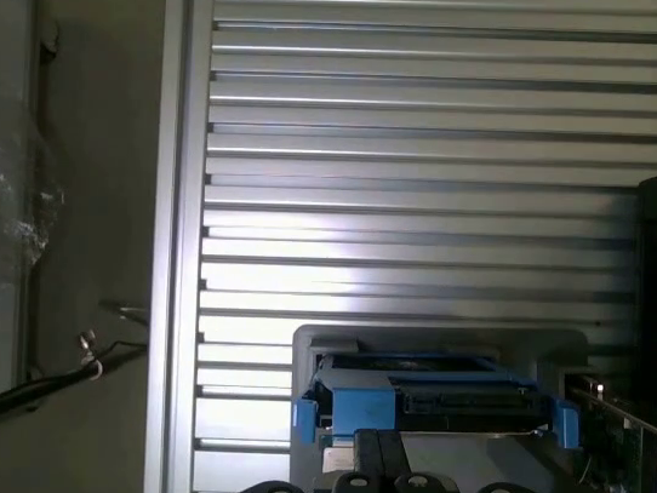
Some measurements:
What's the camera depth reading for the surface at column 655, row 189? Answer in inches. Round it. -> about 13 inches
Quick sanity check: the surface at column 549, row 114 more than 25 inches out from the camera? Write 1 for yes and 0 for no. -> 0
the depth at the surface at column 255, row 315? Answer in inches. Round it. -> about 14 inches
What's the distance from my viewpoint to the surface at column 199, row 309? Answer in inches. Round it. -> about 14 inches
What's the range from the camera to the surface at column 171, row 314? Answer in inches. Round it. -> about 14 inches
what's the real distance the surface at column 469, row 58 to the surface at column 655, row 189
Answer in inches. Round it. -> about 6 inches
